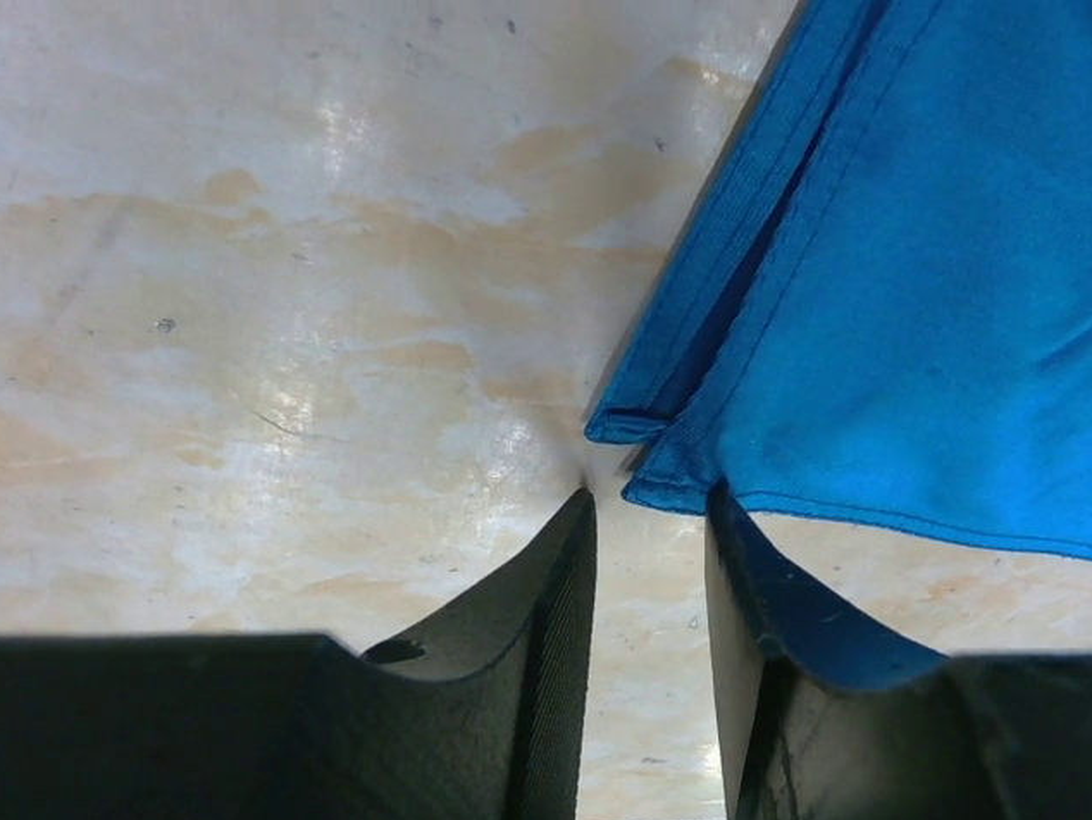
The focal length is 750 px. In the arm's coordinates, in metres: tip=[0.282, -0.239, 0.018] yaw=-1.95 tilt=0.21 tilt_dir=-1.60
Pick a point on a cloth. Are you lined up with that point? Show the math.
Cloth: pixel (1001, 340)
Going straight down, the gripper lands at: (647, 494)
Offset right in the image ≈ 0.065 m
Offset up in the image ≈ 0.034 m
Image right, in the arm's axes = (cos(yaw), sin(yaw)) = (cos(-1.95), sin(-1.95)) = (-0.370, -0.929)
Image up, in the arm's axes = (-sin(yaw), cos(yaw)) = (0.929, -0.370)
Move = offset right × image right + offset up × image up = 0.065 × (-0.370, -0.929) + 0.034 × (0.929, -0.370) = (0.008, -0.073) m
Target = tip + move = (0.282, -0.239) + (0.008, -0.073) = (0.290, -0.312) m
Distance to move = √(0.008² + (-0.073)²) = 0.073 m
Lined up (within 0.02 m)? 0.073 ≥ 0.02, so no
